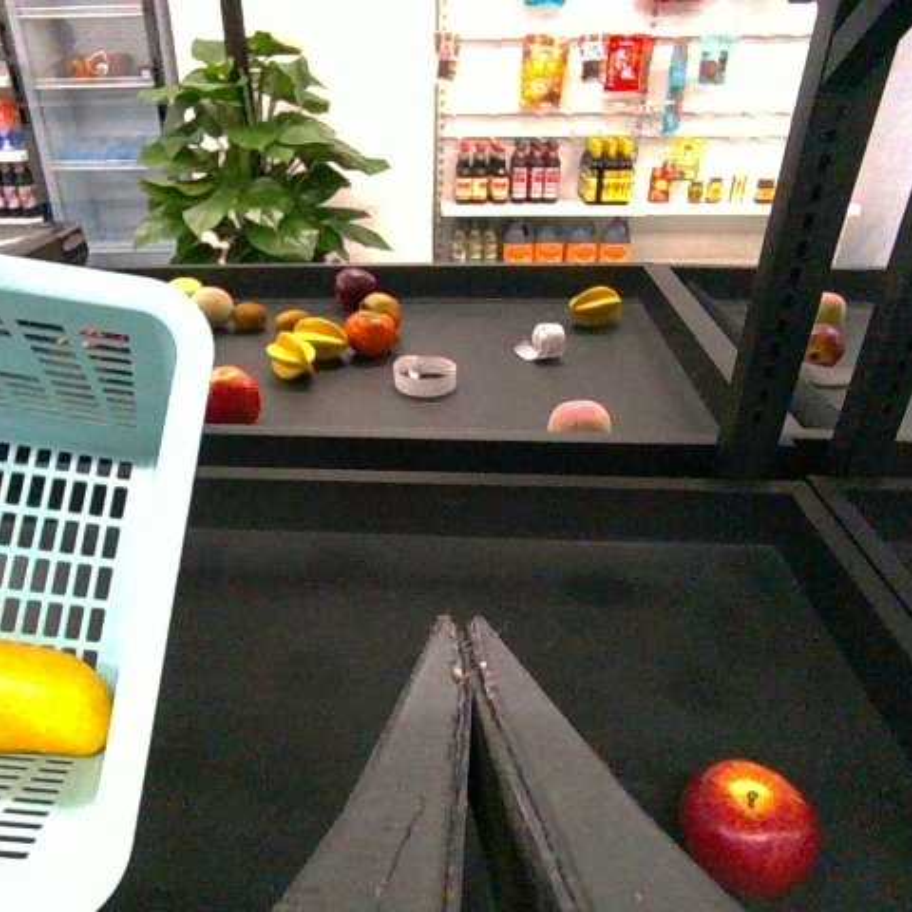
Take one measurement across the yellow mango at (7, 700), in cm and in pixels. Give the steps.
Physical span ≈ 6.5 cm
Edge pixels: (5, 750), (10, 640)
Apparent span = √((10 − 5)² + (750 − 640)²) = 110 px
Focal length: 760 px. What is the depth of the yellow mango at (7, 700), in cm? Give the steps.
Distance = focal length × physical span ÷ apparent span = 760 × 6.5 ÷ 110 = 44.9 cm
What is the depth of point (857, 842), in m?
0.52
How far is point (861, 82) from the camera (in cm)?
62.9
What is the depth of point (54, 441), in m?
0.53
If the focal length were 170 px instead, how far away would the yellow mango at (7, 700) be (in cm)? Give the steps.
Distance = focal length × physical span ÷ apparent span = 170 × 6.5 ÷ 110 = 10.0 cm
